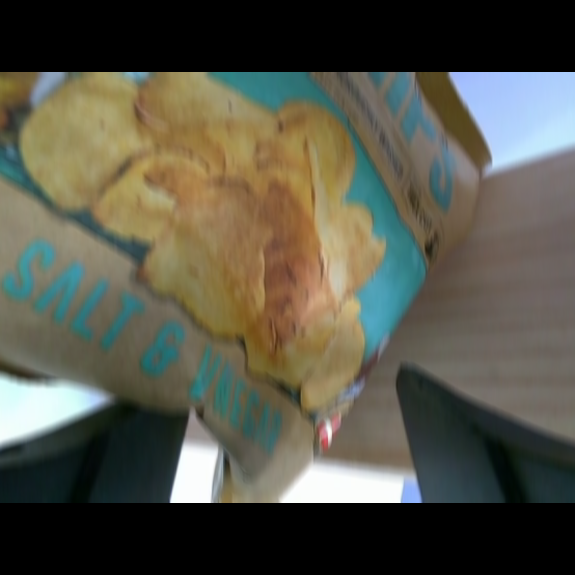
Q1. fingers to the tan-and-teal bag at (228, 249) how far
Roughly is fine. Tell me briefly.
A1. 2 inches away.

